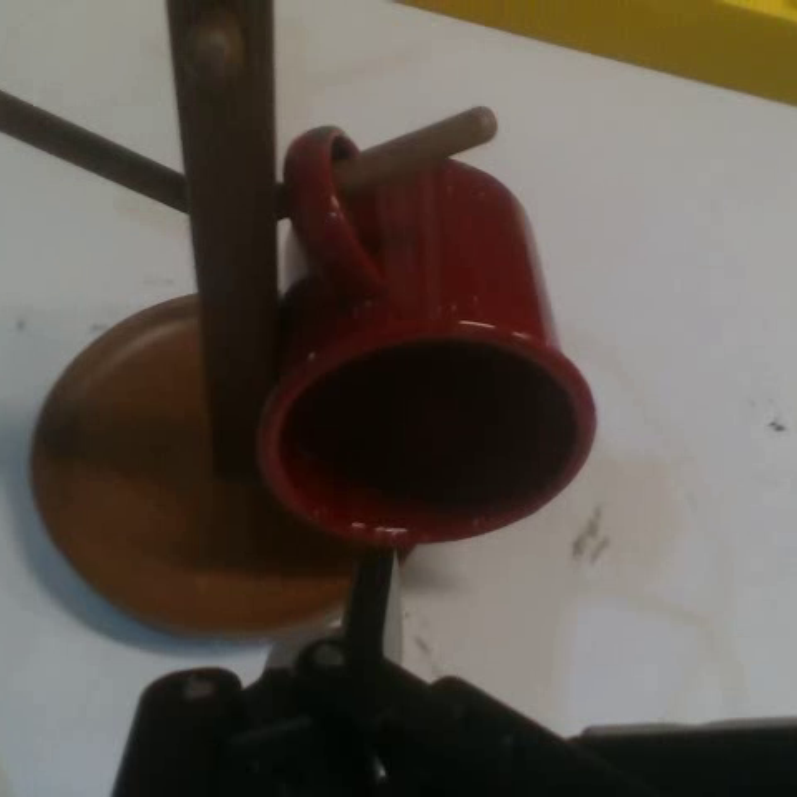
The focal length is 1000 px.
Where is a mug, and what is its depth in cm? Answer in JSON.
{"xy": [429, 414], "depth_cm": 36.3}
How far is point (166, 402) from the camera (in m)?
0.374
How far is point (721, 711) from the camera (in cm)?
34.9
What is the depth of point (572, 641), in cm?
35.6
